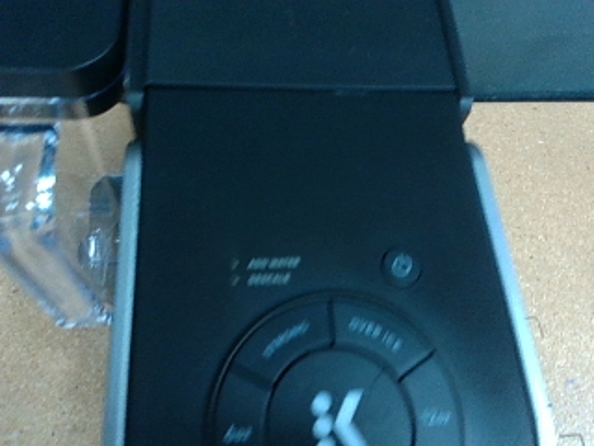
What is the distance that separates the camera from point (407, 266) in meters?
0.173

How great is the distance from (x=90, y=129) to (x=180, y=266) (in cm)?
9.0

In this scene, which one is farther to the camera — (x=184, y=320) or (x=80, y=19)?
(x=80, y=19)

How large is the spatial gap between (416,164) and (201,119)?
2.86 inches

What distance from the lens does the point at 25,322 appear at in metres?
0.446

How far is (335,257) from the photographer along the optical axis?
6.73 inches

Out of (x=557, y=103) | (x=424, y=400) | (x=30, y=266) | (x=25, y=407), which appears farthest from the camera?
(x=557, y=103)

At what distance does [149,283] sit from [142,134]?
2.07 inches

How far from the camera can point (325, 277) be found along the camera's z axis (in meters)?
0.168

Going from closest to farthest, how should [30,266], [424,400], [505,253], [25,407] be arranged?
1. [424,400]
2. [505,253]
3. [30,266]
4. [25,407]

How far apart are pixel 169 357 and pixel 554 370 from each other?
428mm

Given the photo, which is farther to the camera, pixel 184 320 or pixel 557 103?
pixel 557 103

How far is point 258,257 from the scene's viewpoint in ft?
0.551

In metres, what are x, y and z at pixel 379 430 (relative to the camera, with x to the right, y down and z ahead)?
(0.019, 0.055, 0.151)

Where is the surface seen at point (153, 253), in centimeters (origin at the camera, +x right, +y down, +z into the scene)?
(-4.4, 0.9, 16.4)

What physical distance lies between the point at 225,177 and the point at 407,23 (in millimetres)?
97

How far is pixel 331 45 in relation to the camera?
20.7 cm

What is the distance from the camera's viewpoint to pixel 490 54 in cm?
57.3

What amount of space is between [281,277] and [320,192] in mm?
32

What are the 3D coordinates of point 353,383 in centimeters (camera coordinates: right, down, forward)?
(1.3, 4.4, 15.5)

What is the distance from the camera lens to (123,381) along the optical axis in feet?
0.489

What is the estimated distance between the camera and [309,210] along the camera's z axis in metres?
0.177

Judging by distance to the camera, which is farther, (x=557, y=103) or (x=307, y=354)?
(x=557, y=103)
